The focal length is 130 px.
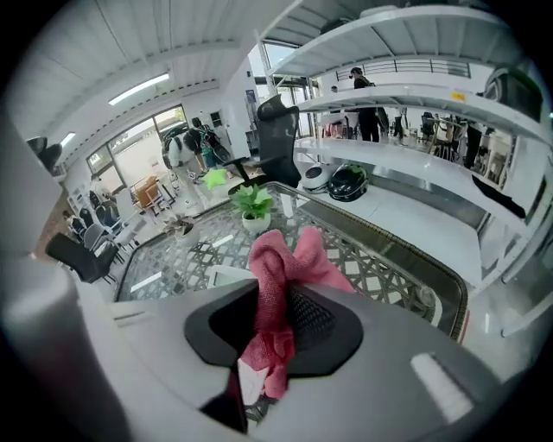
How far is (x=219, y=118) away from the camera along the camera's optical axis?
3.05m

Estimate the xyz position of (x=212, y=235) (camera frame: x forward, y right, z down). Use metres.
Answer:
(0.335, -0.179, 0.052)

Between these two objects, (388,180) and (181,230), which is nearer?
(181,230)

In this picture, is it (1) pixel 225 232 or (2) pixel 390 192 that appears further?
(2) pixel 390 192

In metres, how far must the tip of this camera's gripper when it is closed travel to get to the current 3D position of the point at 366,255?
0.18

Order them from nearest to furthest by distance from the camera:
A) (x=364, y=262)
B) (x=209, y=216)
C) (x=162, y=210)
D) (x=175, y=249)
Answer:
(x=364, y=262)
(x=175, y=249)
(x=209, y=216)
(x=162, y=210)

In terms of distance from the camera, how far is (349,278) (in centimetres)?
17.3

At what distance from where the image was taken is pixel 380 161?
612mm

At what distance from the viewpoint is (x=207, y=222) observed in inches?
15.44

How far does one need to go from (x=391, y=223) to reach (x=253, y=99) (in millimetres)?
4872

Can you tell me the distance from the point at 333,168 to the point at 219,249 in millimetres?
1320

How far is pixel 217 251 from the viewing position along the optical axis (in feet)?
0.92

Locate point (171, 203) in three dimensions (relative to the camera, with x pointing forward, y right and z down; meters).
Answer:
(2.871, -2.779, -0.342)

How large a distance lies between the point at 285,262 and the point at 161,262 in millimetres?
379

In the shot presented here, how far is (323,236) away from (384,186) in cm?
137.3

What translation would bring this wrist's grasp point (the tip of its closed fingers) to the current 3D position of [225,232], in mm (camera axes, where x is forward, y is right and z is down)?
(227, -130, -9)

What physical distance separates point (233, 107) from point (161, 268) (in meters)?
4.54

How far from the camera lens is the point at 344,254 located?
0.21m

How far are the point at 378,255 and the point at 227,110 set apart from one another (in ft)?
15.04

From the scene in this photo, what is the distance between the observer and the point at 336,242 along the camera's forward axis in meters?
0.23

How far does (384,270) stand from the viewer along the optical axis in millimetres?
163

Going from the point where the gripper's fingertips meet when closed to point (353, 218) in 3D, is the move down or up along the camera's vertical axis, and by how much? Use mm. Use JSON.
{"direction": "up", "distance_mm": 48}

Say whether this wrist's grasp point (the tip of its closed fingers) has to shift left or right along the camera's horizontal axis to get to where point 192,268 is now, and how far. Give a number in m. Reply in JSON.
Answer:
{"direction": "left", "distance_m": 0.182}

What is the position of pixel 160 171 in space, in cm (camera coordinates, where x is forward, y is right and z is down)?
(290.3, -337.9, -130.3)

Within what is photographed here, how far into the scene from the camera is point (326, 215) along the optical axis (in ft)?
0.97

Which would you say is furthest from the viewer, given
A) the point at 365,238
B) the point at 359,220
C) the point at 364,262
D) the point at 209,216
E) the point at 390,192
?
the point at 390,192
